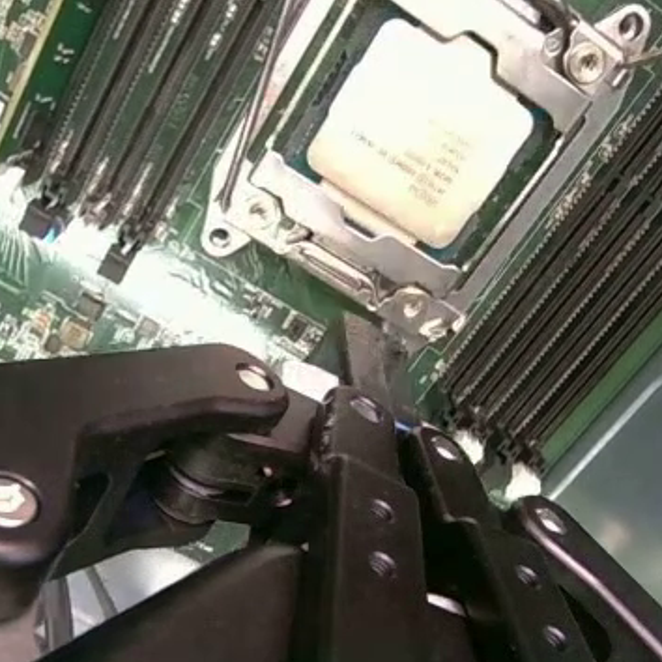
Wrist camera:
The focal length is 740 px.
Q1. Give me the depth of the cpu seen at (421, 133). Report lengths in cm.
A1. 17.6

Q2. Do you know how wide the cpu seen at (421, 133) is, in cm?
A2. 4.4

